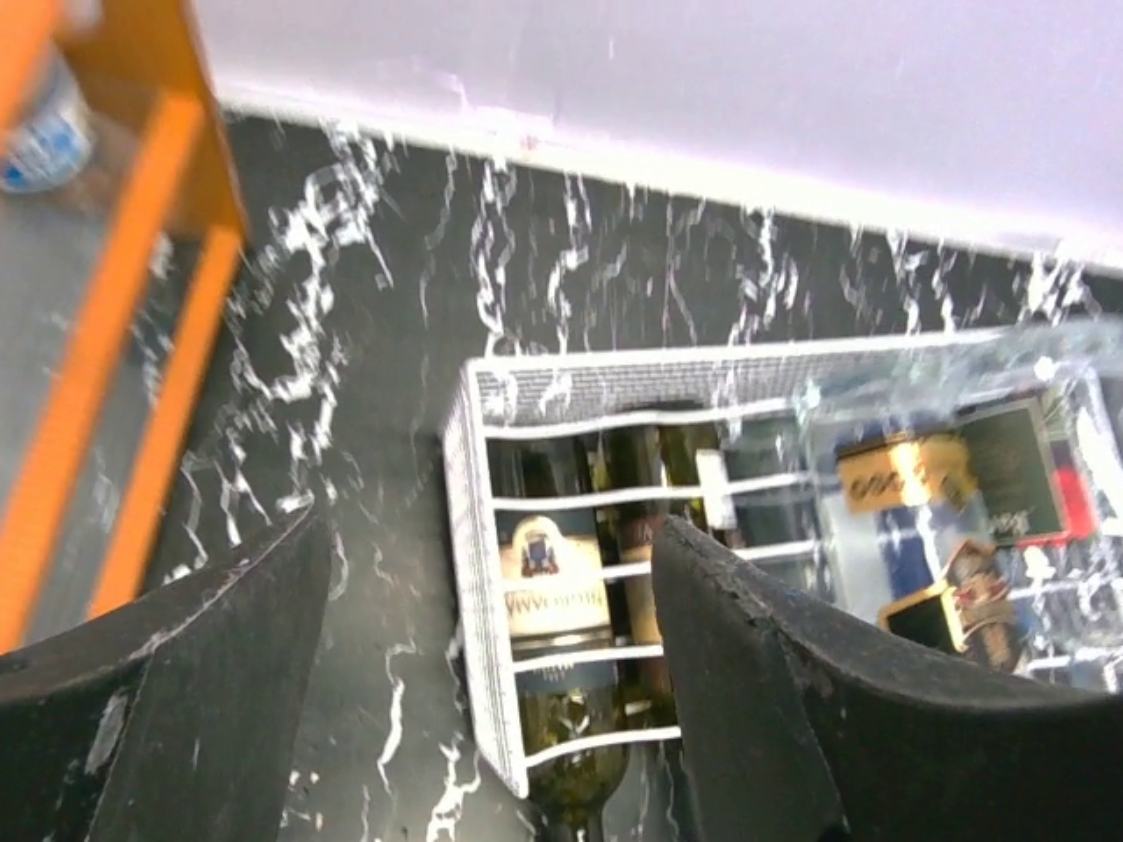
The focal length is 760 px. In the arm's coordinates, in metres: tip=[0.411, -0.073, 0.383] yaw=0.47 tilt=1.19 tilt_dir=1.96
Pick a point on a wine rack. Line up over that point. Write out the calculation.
Wine rack: pixel (525, 395)
Where the gripper would land: (391, 622)
Offset right in the picture ≈ 0.060 m
Offset up in the picture ≈ 0.112 m
Picture right, in the arm's axes = (cos(yaw), sin(yaw)) = (cos(0.47), sin(0.47)) = (0.892, 0.453)
Picture up, in the arm's axes = (-sin(yaw), cos(yaw)) = (-0.453, 0.892)
Move = offset right × picture right + offset up × picture up = 0.060 × (0.892, 0.453) + 0.112 × (-0.453, 0.892) = (0.003, 0.127) m
New position = tip + move = (0.411, -0.073) + (0.003, 0.127) = (0.414, 0.054) m
Distance to move = √(0.003² + 0.127²) = 0.127 m
Lined up before moving (within 0.02 m)? 0.127 ≥ 0.02, so no
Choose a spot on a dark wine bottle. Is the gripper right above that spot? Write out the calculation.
Dark wine bottle: pixel (571, 709)
Where the gripper would land: (391, 622)
Offset right in the picture ≈ 0.094 m
Offset up in the picture ≈ -0.049 m
Picture right, in the arm's axes = (cos(yaw), sin(yaw)) = (cos(0.47), sin(0.47)) = (0.892, 0.453)
Picture up, in the arm's axes = (-sin(yaw), cos(yaw)) = (-0.453, 0.892)
Move = offset right × picture right + offset up × picture up = 0.094 × (0.892, 0.453) + (-0.049) × (-0.453, 0.892) = (0.106, -0.001) m
New position = tip + move = (0.411, -0.073) + (0.106, -0.001) = (0.517, -0.074) m
Distance to move = √(0.106² + (-0.001)²) = 0.106 m
Lined up (within 0.02 m)? 0.106 ≥ 0.02, so no
